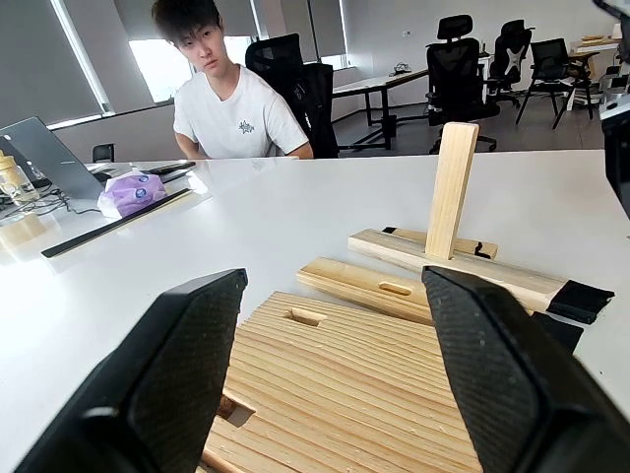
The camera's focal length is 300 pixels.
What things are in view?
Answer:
Wooden pieces, a white table, a laptop, a purple package, office chairs, a person and black gripper fingers.
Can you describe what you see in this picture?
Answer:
Your two black gripper fingers are above some wooden parts on a white table, with a person in a white T-shirt sitting at the far side of an office-like room.
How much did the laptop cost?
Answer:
I can't tell its price from the photo.
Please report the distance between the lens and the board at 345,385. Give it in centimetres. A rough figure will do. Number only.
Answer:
19
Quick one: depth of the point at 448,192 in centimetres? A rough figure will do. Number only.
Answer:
28
